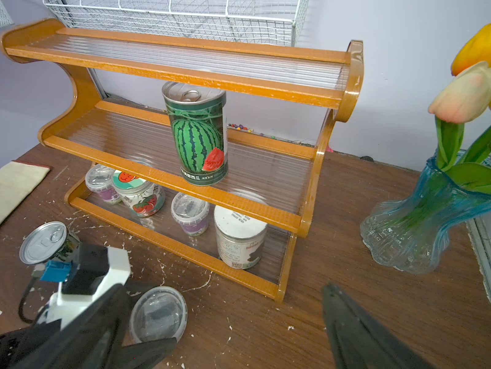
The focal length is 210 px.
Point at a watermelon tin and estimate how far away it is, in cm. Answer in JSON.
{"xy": [195, 104], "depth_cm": 21.6}
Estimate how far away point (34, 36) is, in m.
0.339
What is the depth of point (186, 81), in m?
0.221
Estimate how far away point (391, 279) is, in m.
0.353
